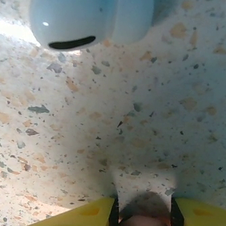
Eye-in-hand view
What vertical jog, in the gripper frame, puts the fingertips in line with the white earbud @ 90,7?
Up 6.9 cm
How far left or right of the fingertips is the white earbud @ 90,7?
Left 1.0 cm
